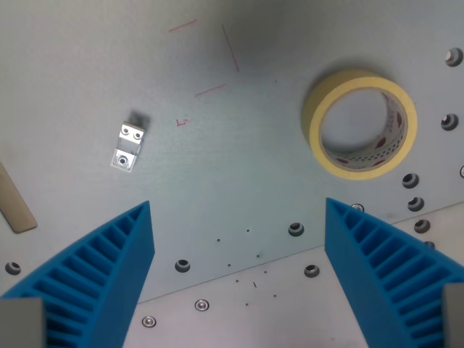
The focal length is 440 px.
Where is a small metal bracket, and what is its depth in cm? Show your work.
Location: (131, 134)
Edge pixels: (117, 144), (139, 150)
Apparent size = √((139 - 117)² + (150 - 144)²) = 23 px
True size ≈ 2.2 cm
Depth = focal length · true size / apparent size = 440 · 2.2 / 23 = 42.1 cm
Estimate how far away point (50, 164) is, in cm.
46.3
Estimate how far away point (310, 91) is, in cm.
44.2
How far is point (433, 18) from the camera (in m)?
0.419
